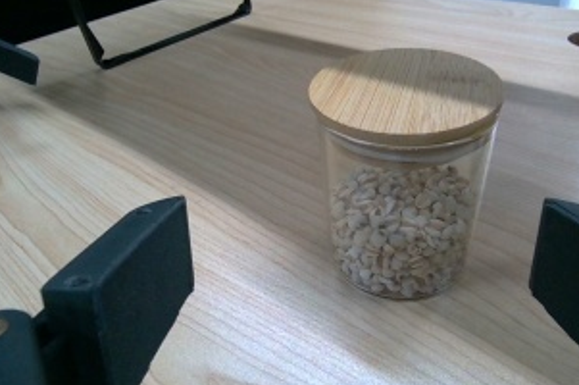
- Give me the width of the jar, please. Answer in a sentence.
- My estimate is 5.6 cm.
- Please, the length of the jar? Tell me briefly.
- 10.1 cm end to end.
- How far away from the viewer does the jar sit? Tell me briefly.
- Roughly 13.5 cm.
